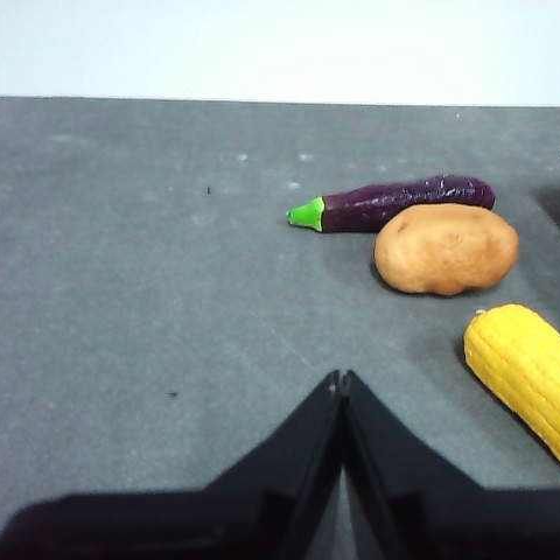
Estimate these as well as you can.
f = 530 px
<question>Identify the direction, left or right, in which the potato must move to be horizontally centred in the picture.</question>
<answer>left</answer>
<question>How must the potato at (445, 250) translate in the camera frame (left/right, up/down, forward/back) to arrive where the purple eggplant at (364, 209) is? (in mm)</question>
<answer>left: 47, then up: 37, then forward: 82</answer>
